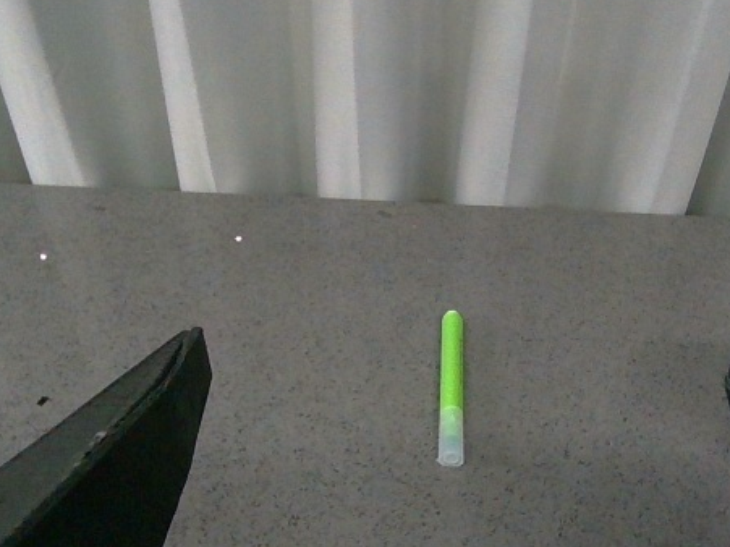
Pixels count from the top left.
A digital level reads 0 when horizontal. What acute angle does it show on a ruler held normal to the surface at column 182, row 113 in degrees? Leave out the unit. 7
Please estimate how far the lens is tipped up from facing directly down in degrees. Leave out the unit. 54
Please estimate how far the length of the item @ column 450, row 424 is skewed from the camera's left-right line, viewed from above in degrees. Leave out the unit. 83
